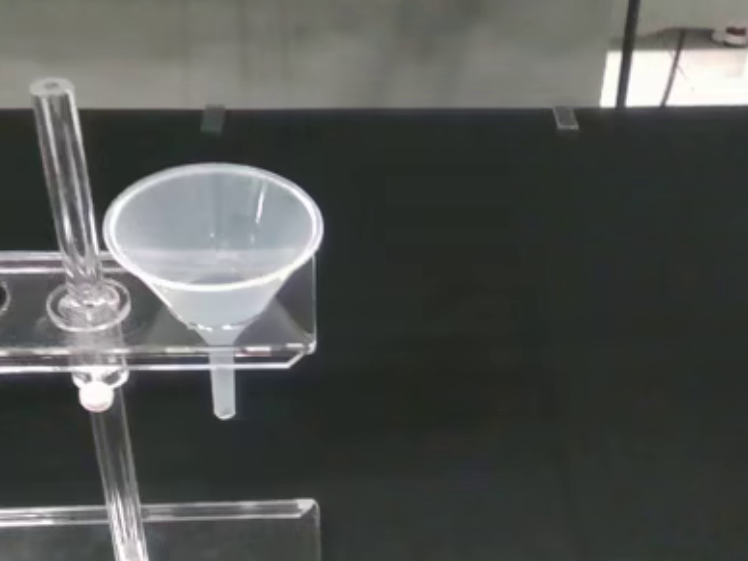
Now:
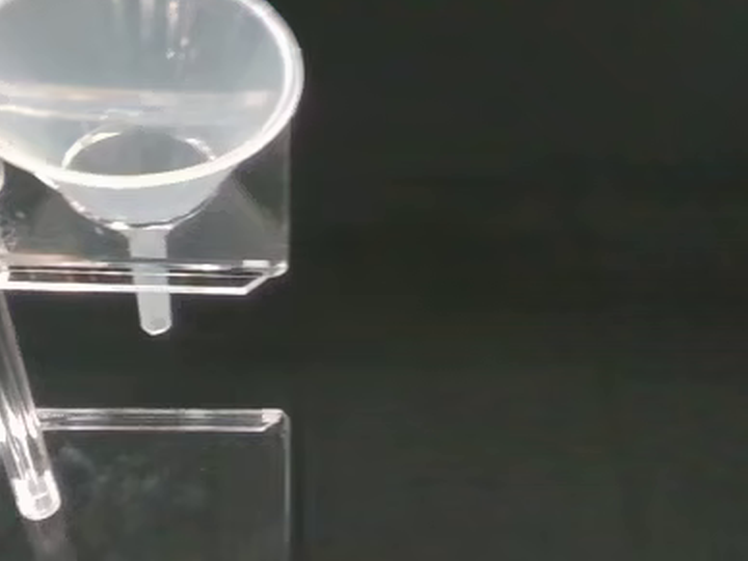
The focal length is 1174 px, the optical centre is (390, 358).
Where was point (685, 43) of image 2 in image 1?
[619, 232]
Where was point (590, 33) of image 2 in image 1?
[545, 228]
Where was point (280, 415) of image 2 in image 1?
[312, 503]
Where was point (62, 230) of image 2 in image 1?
[167, 333]
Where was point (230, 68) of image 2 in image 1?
[274, 230]
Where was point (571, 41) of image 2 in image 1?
[530, 234]
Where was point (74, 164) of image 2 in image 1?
[175, 293]
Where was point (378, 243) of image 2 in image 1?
[383, 382]
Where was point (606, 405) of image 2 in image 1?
[562, 490]
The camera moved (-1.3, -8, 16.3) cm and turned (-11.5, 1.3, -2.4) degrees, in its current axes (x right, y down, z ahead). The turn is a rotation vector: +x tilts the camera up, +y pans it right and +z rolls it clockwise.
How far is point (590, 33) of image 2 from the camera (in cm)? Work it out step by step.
Match in image 1: (545, 228)
Lens distortion: small
Without the rotation = (545, 228) rotated by (11.5, -1.3, 2.4) degrees = (535, -12)
Disparity in x = 535 - 590 = -55 px
Pixels from centre = 535 - 390 = 145 px
Depth = (focal length * move right - pixels from centre * move ahead) / disparity = (1174 * (-1.3) - 145 * 16.3) / (-55) = (-1526.2 - 2363.5) / (-55) = -3889.7 / (-55) = 70.7 cm
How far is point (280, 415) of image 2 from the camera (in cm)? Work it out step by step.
Match in image 1: (312, 503)
Lens distortion: small
Without the rotation = (312, 503) rotated by (11.5, -1.3, 2.4) degrees = (284, 263)
Disparity in y = 263 - 415 = -152 px
Pixels from centre = 263 - 358 = -95 px
Depth = (focal length * move down - pixels from centre * move ahead) / disparity = (1174 * (-8) - (-95) * 16.3) / (-152) = (-9392 - (-1548.5)) / (-152) = -7843.5 / (-152) = 51.6 cm
